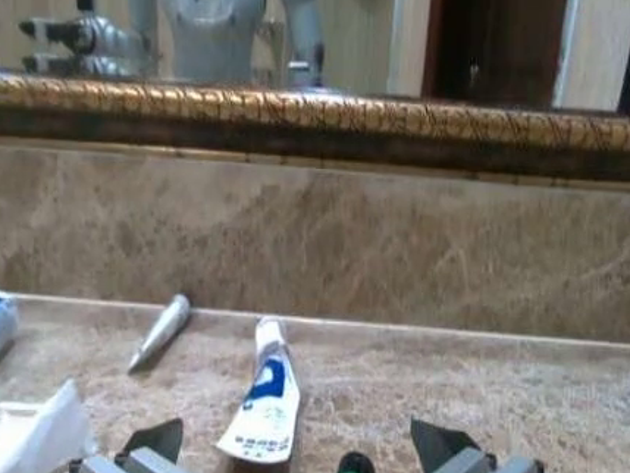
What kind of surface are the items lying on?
They are lying on a brown, mottled stone-like counter.
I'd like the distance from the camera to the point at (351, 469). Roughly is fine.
The camera is separated from the point at (351, 469) by 29 cm.
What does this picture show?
It shows a stone counter below a gold-framed mirror, with a white and blue tube and a few other small items on it and a robot's gripper at the bottom edge.
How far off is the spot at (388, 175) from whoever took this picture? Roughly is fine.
In camera coordinates, the spot at (388, 175) has a depth of 50 cm.
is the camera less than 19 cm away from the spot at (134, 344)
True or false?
false
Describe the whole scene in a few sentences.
A white and blue tube lies on a brown, marble-like counter, with a slim silver-grey tube-shaped item to its left and something white and crumpled near the left edge. Behind them is a stone backsplash below a mirror with an ornate gold and dark frame, which reflects part of a robot. Dark gripper fingers show along the bottom edge.
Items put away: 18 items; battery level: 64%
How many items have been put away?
18 items
